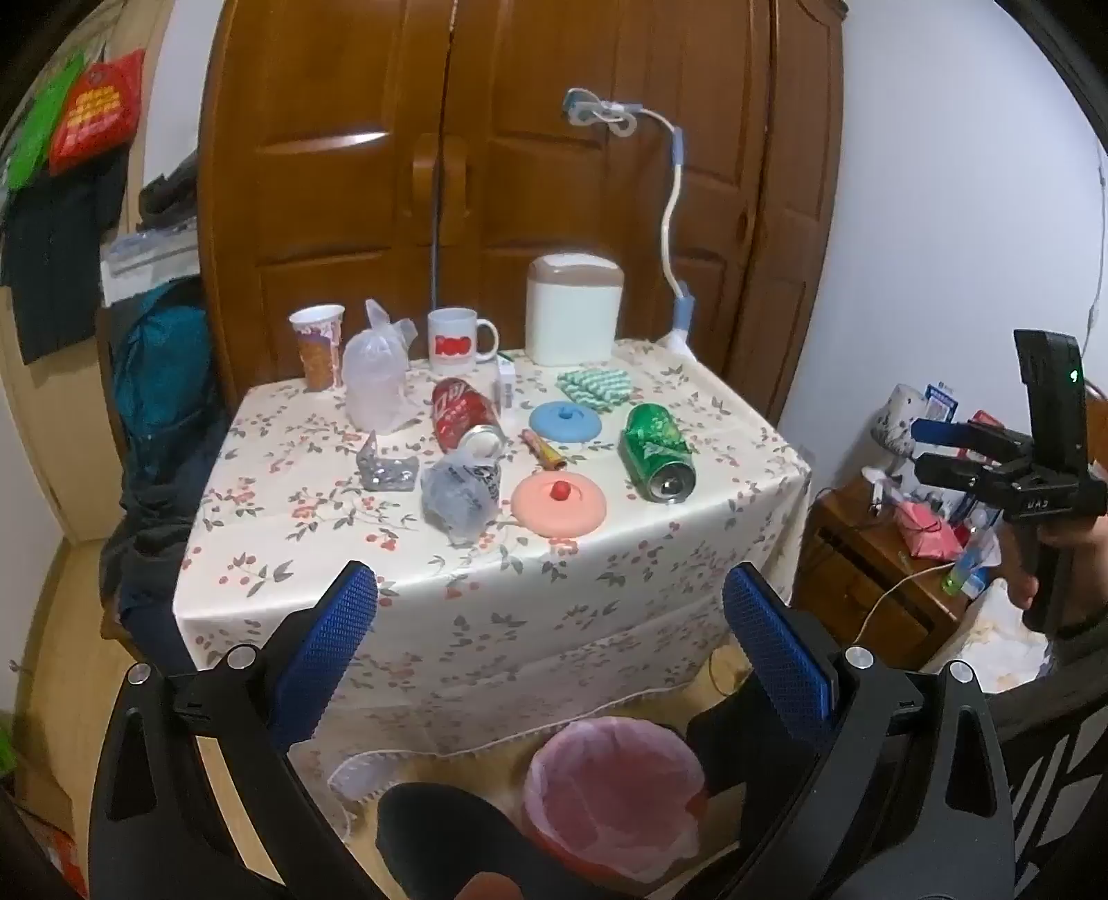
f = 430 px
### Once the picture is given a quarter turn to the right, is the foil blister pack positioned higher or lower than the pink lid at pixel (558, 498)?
higher

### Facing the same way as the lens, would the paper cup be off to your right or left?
left

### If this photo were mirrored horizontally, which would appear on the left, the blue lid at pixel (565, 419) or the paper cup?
the blue lid

